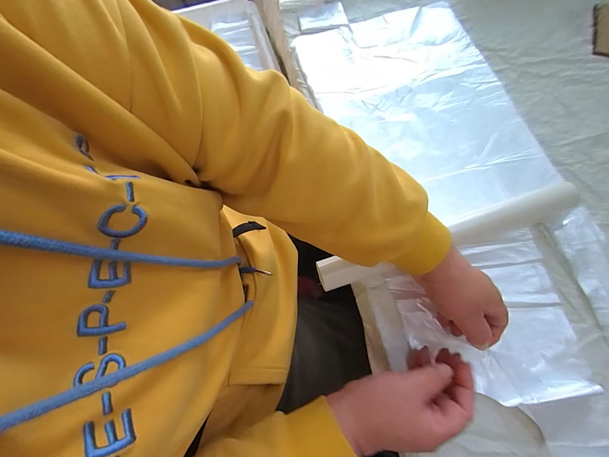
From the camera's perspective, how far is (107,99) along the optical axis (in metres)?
0.149

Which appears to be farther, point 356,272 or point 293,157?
point 356,272

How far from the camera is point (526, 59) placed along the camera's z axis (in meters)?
0.486

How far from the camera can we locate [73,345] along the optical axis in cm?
15.4

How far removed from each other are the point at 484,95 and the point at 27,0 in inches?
21.60

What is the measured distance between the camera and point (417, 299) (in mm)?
359

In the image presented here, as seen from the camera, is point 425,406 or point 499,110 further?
point 499,110

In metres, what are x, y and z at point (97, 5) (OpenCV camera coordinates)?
(-0.108, -0.117, 0.146)

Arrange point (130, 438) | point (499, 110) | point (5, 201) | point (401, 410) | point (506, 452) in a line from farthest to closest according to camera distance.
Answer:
point (499, 110), point (506, 452), point (401, 410), point (130, 438), point (5, 201)

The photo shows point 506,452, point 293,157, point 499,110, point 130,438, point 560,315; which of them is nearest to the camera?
point 130,438

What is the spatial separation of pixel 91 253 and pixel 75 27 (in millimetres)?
113

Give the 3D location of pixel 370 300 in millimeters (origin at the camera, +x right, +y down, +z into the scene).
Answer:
(87, 94, 367)

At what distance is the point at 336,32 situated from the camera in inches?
20.39

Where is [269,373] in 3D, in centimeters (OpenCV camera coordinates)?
(-4.4, 18.6, 35.8)

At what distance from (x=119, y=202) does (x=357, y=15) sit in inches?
23.37

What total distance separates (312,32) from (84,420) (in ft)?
2.003

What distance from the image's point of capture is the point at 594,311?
0.351 m

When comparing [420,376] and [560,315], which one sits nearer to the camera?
[420,376]

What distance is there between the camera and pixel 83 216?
13.9 centimetres

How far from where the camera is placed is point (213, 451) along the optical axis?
27.0 centimetres

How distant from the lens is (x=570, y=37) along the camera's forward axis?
502 mm

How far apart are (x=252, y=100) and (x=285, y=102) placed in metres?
0.028

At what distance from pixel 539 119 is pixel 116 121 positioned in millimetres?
578
